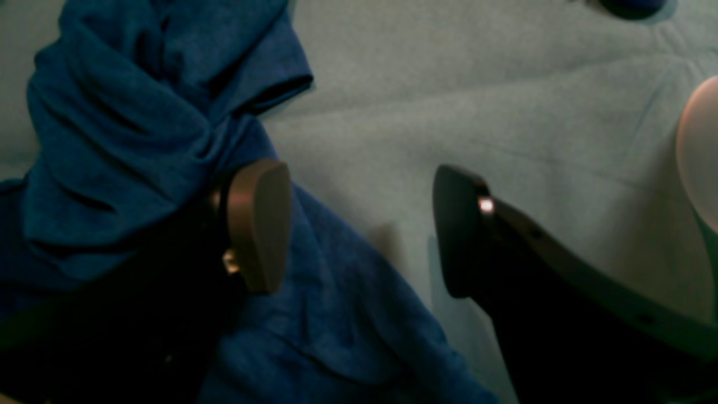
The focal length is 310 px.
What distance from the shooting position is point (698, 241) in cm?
13.7

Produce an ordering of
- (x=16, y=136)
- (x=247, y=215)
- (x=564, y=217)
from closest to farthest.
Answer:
(x=247, y=215)
(x=564, y=217)
(x=16, y=136)

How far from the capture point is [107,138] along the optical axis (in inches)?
5.78

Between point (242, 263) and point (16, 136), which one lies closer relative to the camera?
point (242, 263)

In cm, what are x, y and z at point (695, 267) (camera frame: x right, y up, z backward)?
(15.2, -3.0, -13.6)

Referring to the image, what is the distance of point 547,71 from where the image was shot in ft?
0.50

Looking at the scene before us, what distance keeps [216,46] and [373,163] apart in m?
0.10

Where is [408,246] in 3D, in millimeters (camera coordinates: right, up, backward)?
(24, -22, -152)

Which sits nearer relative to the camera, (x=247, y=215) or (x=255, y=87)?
(x=247, y=215)

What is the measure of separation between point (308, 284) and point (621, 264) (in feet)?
0.48

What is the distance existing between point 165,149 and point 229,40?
6.4 cm

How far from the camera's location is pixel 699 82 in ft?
0.47

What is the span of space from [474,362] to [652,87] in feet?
0.52

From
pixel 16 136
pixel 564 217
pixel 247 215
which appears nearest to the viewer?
pixel 247 215

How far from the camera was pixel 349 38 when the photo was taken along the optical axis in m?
0.17

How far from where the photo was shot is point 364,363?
144 mm

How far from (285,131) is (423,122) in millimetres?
73

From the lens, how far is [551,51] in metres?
0.15

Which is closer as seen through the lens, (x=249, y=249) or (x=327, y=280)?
(x=249, y=249)

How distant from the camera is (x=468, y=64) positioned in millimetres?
157

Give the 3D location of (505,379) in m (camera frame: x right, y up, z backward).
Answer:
(0.067, -0.082, -0.141)

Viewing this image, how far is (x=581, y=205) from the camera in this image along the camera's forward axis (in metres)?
0.14

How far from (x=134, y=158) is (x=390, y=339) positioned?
14.6 cm
